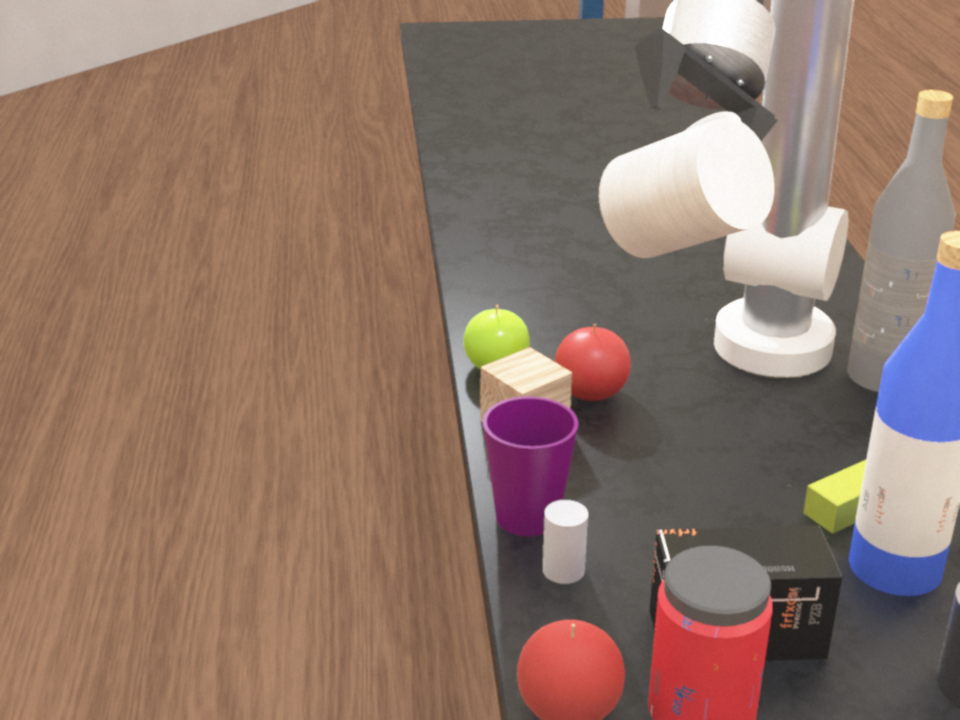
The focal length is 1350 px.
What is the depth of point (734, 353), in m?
1.40
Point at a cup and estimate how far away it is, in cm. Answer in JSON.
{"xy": [528, 467], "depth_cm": 111.3}
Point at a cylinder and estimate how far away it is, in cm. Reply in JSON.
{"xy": [565, 541], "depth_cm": 108.4}
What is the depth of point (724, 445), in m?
1.28
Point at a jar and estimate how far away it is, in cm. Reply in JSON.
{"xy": [710, 636], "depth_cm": 89.4}
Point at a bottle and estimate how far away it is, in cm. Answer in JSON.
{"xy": [903, 245], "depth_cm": 128.6}
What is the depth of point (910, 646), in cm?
104.4
